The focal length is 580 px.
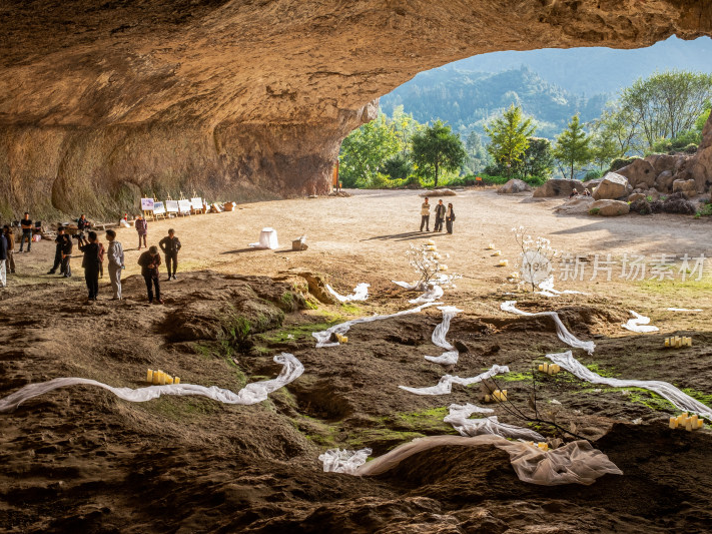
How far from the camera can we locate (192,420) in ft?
23.9

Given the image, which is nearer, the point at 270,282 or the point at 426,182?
the point at 270,282

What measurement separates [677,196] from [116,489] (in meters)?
34.5

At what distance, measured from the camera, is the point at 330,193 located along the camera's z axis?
43282 mm

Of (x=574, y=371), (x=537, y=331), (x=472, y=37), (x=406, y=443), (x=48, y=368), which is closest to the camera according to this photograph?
(x=406, y=443)

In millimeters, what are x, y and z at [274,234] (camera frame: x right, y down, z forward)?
(-3005, -1185, 21518)

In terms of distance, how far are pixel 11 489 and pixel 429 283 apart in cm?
1264

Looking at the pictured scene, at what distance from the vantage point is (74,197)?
25.8 meters

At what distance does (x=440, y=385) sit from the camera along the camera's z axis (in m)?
9.15

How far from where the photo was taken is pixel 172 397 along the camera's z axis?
7.83 m

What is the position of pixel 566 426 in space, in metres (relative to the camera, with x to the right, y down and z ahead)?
(2.49, 1.88, 6.96)

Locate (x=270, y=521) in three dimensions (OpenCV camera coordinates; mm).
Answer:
(-602, 1796, 4105)

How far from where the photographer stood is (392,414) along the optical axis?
788 cm

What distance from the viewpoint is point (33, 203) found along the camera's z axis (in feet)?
78.6

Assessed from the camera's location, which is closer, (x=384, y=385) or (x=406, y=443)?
(x=406, y=443)

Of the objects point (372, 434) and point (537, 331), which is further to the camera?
point (537, 331)

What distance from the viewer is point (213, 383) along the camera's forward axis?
28.6 feet

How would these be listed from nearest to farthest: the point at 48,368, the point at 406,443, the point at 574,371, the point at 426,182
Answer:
the point at 406,443 < the point at 48,368 < the point at 574,371 < the point at 426,182

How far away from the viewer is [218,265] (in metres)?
18.1

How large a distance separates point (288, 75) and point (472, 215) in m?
12.0

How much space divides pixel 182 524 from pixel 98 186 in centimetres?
2616

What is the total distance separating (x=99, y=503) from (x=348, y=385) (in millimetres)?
4668

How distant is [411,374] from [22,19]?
33.8 feet
